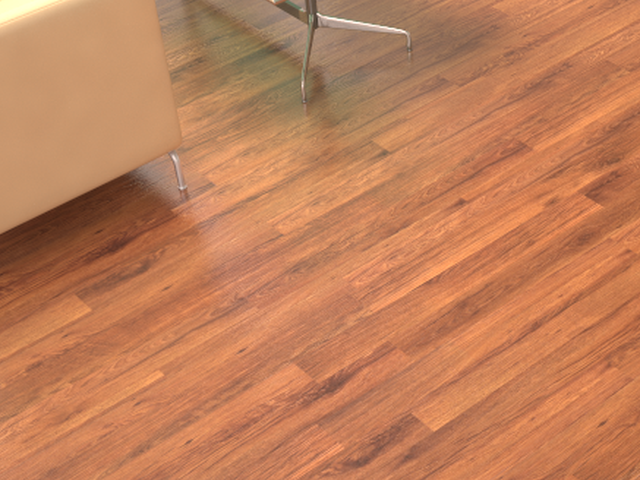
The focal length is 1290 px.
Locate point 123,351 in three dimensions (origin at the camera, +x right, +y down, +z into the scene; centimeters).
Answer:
(-58, 34, 395)

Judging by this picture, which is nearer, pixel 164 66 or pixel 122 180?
pixel 164 66

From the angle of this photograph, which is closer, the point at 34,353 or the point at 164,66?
the point at 34,353

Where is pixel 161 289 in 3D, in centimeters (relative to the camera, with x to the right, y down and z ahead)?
(-49, 16, 416)

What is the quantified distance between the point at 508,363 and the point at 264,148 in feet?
4.59

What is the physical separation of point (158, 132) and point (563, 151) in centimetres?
139

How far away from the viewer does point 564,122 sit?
15.4ft

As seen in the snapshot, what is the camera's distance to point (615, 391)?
3.62 m

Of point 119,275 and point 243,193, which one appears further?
point 243,193

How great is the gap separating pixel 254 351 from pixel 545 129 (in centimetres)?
147

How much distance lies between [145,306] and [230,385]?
47 cm

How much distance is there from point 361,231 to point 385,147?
0.49 meters

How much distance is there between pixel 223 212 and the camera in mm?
4449

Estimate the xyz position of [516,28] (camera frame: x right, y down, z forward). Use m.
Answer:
(0.79, -0.84, 5.24)

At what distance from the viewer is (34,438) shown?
3.70 metres

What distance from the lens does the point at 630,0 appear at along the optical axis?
5.35 meters

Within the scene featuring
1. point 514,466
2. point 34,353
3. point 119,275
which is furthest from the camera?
point 119,275

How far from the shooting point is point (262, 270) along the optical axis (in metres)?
4.19

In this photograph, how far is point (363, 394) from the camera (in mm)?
3710

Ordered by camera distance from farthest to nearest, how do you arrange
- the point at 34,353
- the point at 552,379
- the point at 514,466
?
the point at 34,353 > the point at 552,379 > the point at 514,466

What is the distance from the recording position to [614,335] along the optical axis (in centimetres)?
380

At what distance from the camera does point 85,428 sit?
3711mm

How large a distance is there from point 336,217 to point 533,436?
3.89ft
